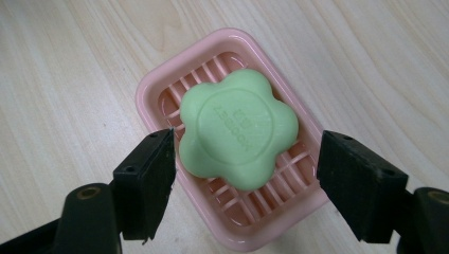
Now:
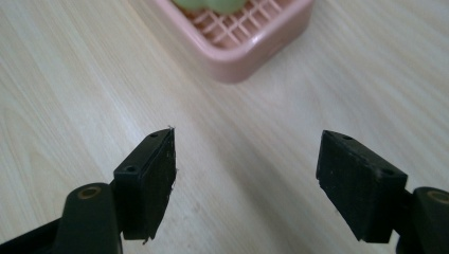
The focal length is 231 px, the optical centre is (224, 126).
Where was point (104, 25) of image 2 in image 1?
[111, 148]
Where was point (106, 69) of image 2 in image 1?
hidden
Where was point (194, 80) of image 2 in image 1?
[201, 228]
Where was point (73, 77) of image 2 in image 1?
hidden
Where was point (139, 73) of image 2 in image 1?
hidden
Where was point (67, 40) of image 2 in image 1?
[70, 157]
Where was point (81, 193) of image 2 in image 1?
on the gripper
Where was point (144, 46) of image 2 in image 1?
hidden
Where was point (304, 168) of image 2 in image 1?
out of view
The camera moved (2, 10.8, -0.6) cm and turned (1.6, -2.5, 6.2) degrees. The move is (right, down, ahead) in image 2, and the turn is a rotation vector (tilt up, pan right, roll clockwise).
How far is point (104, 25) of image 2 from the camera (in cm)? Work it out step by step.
Match in image 1: (111, 148)
Lens distortion: small
With the camera's turn undone = (111, 148) rotated by (-1.6, 2.5, -6.2) degrees = (126, 165)
Disparity in y = 165 − 25 = 140 px
Pixels from centre = 165 − 126 = 39 px
Depth = (focal length × move down − pixels from centre × move ahead) ÷ disparity = (231 × 10.8 − 39 × (-0.6)) ÷ 140 = (2494.8 − (-23.4)) ÷ 140 = 2518.2 ÷ 140 = 18.0 cm
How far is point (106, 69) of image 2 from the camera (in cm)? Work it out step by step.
Match in image 1: hidden, so can't triangulate
Depth by eye ≈ 17.3 cm
